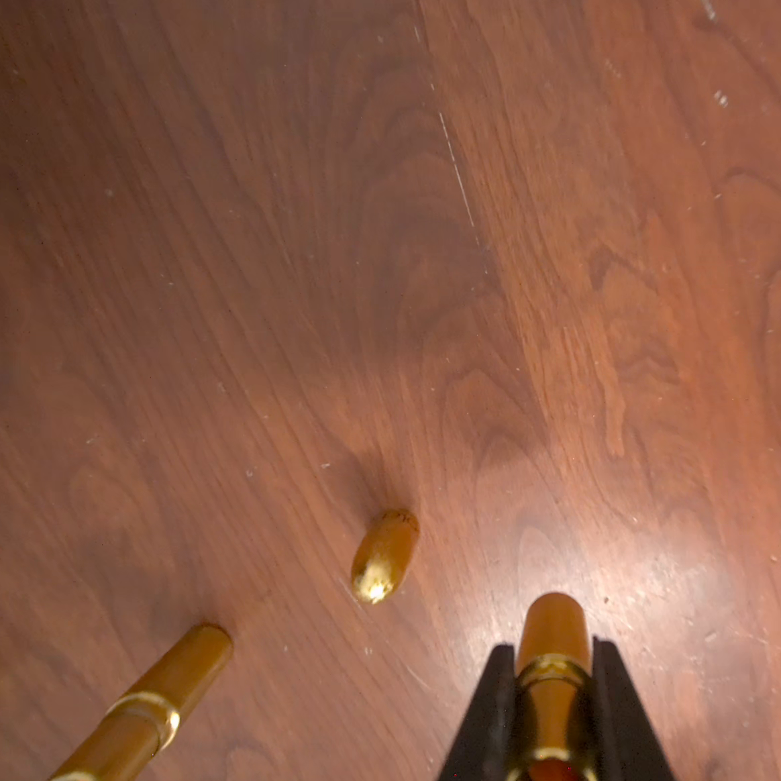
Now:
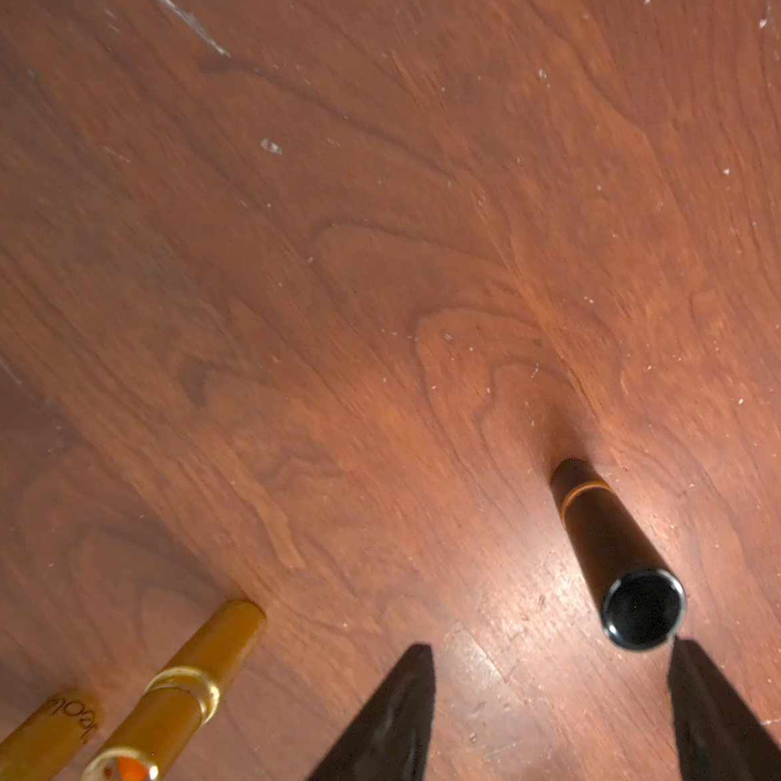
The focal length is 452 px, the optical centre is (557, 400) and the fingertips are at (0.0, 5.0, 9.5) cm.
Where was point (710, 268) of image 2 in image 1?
out of view
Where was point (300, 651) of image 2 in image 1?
[591, 532]
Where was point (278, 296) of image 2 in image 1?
[684, 218]
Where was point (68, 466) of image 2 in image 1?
[480, 307]
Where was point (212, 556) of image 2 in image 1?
[557, 423]
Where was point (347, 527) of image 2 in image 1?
[666, 430]
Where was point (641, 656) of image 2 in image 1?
out of view
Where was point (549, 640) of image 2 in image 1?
out of view
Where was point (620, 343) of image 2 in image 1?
out of view
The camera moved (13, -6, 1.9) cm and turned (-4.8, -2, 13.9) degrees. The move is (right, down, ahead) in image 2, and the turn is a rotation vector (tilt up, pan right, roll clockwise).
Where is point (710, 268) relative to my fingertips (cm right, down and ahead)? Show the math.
Same point in image 1: out of view, so can't triangulate
Estimated depth ≈ 17.5 cm
Right of the camera ≈ 5.9 cm
Down from the camera ≈ -4.8 cm
Offset = (right, down, depth) - fingertips = (5.9, -4.8, 17.5) - (0.0, 5.0, 9.5) = (5.9, -9.8, 8.0) cm
Would closing now pinch that exact spot? no
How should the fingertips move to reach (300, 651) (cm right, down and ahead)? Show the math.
Same point in image 1: (591, 532)
Lens distortion: small
Corrected for the turn = (591, 532) rotated by (4.8, 2, -13.9) degrees = (632, 479)
Shift in x = 632 - 300 = 332 px
Pixels from centre = 632 - 557 = 75 px
Depth = (focal length * move right - pixels from centre * move ahead) / shift = (452 * 13 - 75 * 1.9) / 332 = (5876 - 142.5) / 332 = 5733.5 / 332 = 17.3 cm
Right of the camera ≈ -9.8 cm
Down from the camera ≈ 9.0 cm
Offset = (right, down, depth) - fingertips = (-9.8, 9.0, 17.3) - (0.0, 5.0, 9.5) = (-9.8, 4.0, 7.8) cm
Would closing now pinch that exact spot? no
